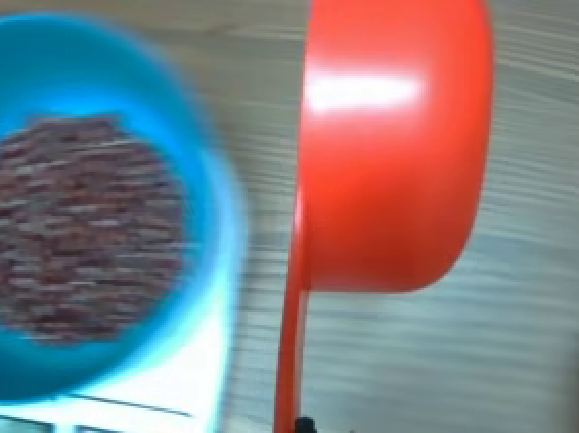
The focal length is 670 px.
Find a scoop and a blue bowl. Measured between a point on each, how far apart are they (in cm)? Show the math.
Scoop: at (402, 39), depth ≈ 9.5 cm
Blue bowl: at (29, 66), depth ≈ 31.2 cm
Gap in the image plane ≈ 15.6 cm
Depth gap = 31.2 - 9.5 = 21.7 cm
Distance = √(gap in the image plane² + depth gap²) = √(15.6² + 21.7²) = 26.7 cm
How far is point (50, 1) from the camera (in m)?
0.40
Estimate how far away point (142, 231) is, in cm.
32.6
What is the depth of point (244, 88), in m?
0.38
